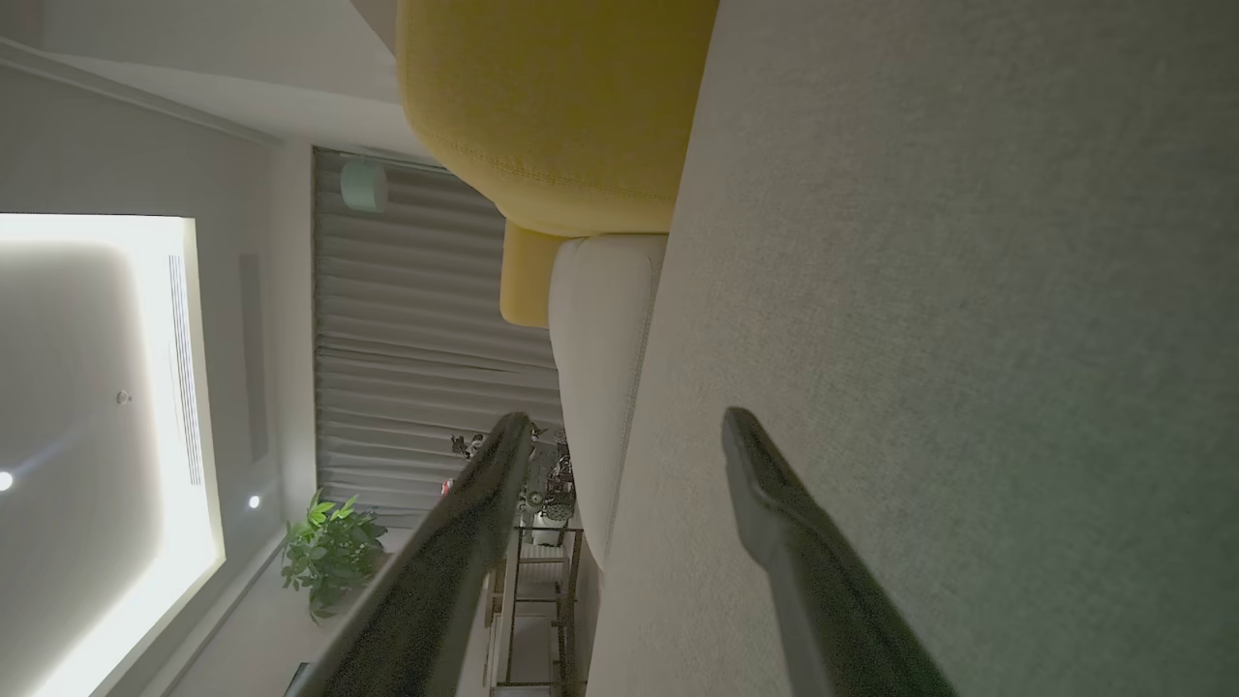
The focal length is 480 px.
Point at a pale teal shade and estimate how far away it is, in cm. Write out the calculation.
Position in the image: (363, 177)
Endpoints: (363, 159), (363, 211)
Apparent size = 211 - 159 = 52 px
Physical size ≈ 31.0 cm
Depth = focal length × physical size / apparent size = 480 × 31.0 / 52 = 286.2 cm
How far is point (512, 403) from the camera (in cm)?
395.7
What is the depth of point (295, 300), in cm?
351.0
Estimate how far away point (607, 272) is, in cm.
90.2
